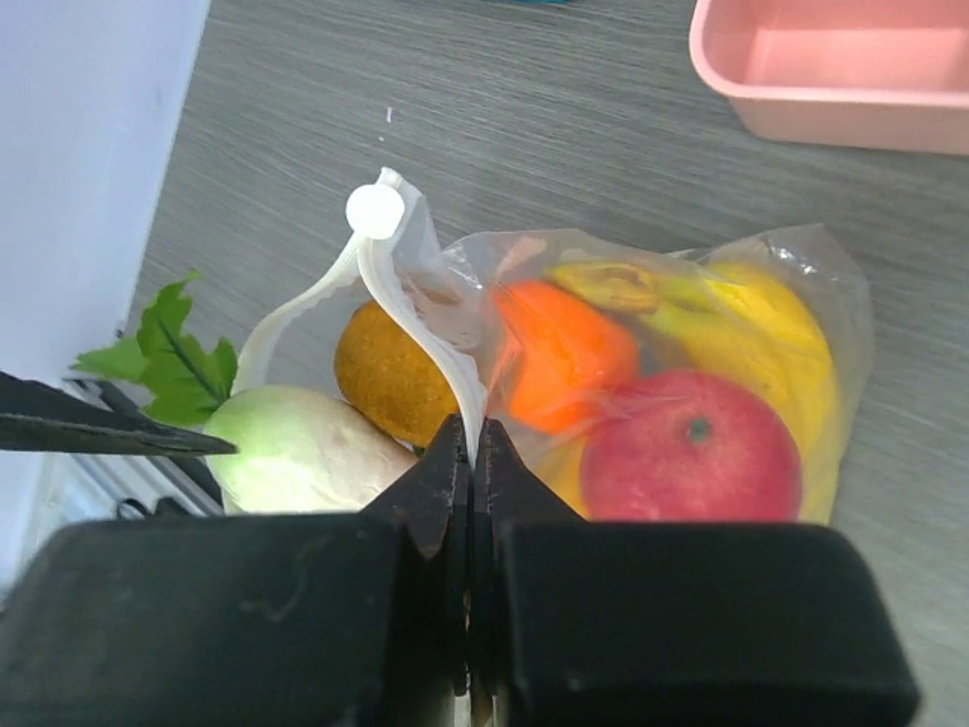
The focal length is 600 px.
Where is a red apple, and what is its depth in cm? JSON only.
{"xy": [685, 446], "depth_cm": 21.9}
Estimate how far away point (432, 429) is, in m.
0.205
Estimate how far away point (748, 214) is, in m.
0.306
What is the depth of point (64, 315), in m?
0.606
